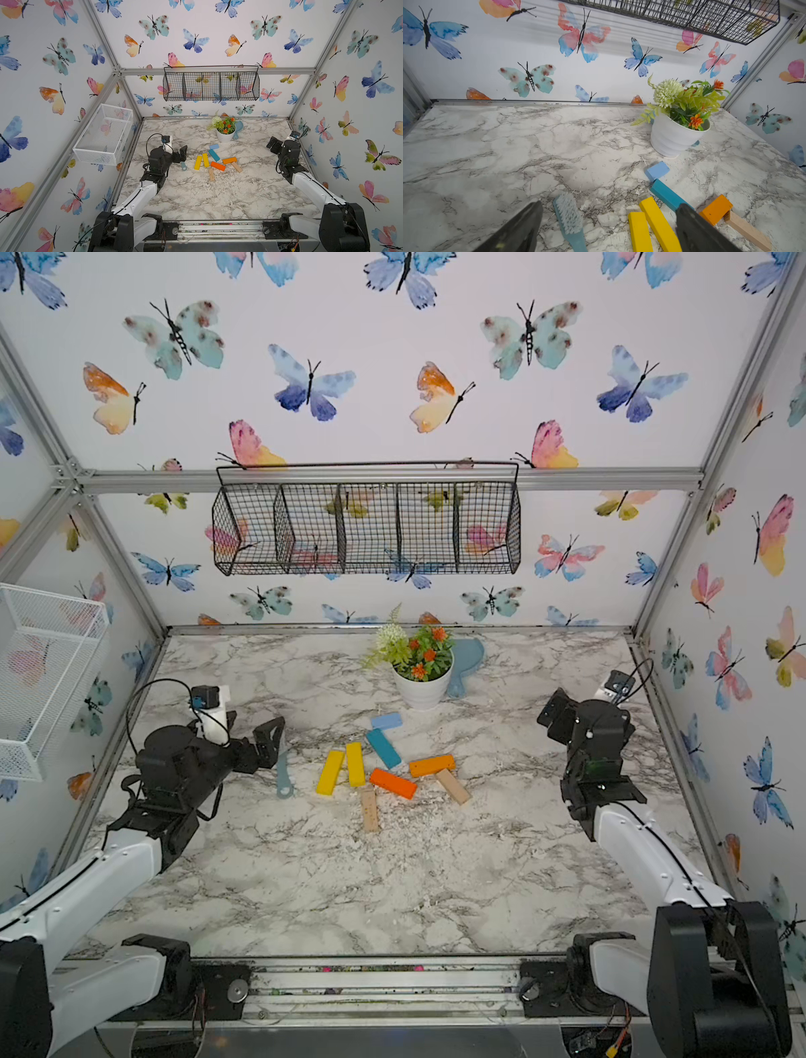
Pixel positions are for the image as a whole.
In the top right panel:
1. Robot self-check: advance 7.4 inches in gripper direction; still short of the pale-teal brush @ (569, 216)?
No.
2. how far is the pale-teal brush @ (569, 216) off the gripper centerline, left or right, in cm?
Left: 6.3 centimeters.
